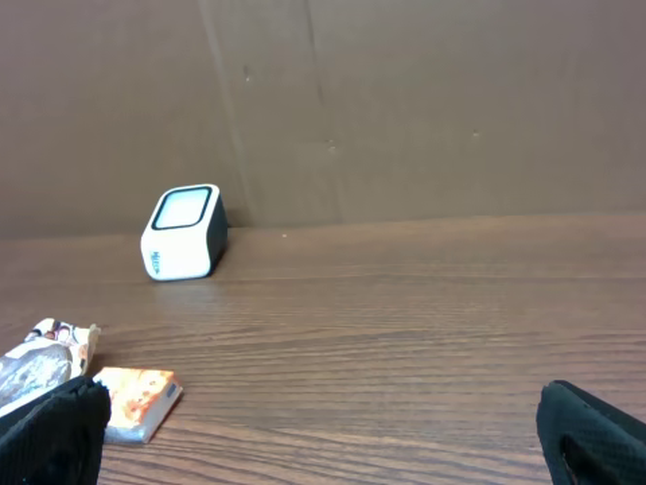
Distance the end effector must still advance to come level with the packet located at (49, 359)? approx. 241 millimeters
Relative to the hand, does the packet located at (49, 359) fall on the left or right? left
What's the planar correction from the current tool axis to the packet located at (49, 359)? 260 millimeters left and 192 millimeters down
